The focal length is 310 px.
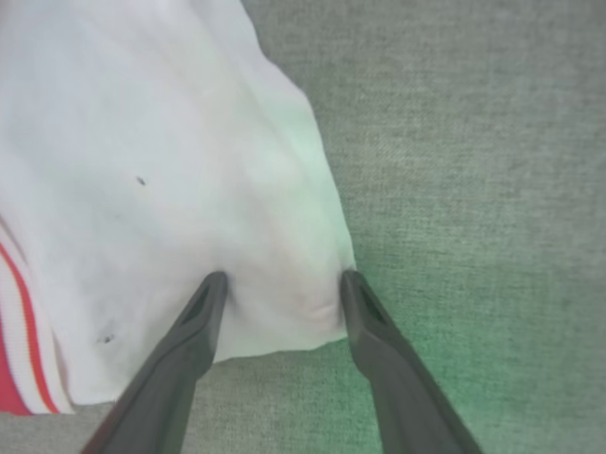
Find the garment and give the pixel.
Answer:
(125,188)

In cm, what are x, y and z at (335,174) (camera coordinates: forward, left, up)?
(9.1, -0.9, 1.5)

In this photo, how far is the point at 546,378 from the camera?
0.10m

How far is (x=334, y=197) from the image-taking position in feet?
0.30

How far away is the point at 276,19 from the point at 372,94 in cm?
3.5

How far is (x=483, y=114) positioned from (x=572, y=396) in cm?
8.8

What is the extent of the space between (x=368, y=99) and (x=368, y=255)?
0.145 ft

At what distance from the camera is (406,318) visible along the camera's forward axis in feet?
0.31

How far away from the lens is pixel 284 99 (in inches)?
3.48

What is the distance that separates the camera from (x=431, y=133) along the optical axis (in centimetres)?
9.0

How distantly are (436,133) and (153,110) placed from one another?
80mm

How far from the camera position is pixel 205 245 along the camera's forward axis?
9.3cm

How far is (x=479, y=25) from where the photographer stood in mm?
88

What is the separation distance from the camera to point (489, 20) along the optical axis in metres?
0.09

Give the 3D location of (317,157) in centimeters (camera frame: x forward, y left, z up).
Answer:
(9.0, -0.4, 2.0)
